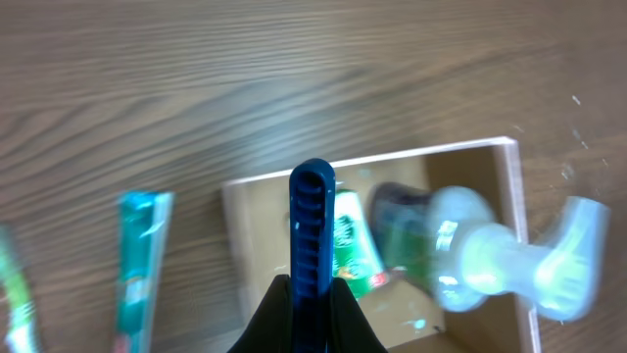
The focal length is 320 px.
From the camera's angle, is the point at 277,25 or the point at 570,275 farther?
the point at 277,25

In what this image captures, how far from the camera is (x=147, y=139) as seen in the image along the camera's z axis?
0.823ft

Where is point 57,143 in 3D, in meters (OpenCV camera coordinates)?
(-0.193, -0.026, 0.235)

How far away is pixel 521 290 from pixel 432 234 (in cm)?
5.8

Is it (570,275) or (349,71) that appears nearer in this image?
(570,275)

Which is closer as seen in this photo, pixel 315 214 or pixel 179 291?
pixel 315 214

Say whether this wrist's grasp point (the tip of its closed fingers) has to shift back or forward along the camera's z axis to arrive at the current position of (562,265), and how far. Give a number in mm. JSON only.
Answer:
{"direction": "forward", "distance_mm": 48}

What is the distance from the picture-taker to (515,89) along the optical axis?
342 millimetres

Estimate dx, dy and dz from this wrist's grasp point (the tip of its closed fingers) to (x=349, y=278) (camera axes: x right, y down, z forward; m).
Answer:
(0.029, 0.050, 0.168)

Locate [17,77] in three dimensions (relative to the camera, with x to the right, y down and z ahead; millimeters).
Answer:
(-216, -72, 229)

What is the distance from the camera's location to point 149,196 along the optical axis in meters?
0.247

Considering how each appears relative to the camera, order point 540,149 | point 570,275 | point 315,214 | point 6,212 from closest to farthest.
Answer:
point 315,214 < point 570,275 < point 6,212 < point 540,149

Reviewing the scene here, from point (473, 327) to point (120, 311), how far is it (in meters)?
0.287

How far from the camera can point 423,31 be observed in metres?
0.313

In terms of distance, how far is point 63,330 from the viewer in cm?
23.6

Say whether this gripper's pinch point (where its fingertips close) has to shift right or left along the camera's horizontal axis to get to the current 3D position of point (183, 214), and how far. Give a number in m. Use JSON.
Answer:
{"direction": "left", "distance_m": 0.106}

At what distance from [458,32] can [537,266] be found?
0.261 meters

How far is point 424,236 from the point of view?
0.212 m

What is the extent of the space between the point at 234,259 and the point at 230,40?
184mm

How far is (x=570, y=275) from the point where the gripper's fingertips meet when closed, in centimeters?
12.6

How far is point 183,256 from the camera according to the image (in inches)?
10.15

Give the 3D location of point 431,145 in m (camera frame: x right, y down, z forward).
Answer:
(0.115, -0.032, 0.316)

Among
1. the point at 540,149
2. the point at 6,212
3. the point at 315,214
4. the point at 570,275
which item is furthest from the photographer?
the point at 540,149

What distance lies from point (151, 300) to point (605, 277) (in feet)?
1.623

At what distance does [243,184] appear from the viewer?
0.882ft

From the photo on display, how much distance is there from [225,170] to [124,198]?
7.8 cm

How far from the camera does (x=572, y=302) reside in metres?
0.143
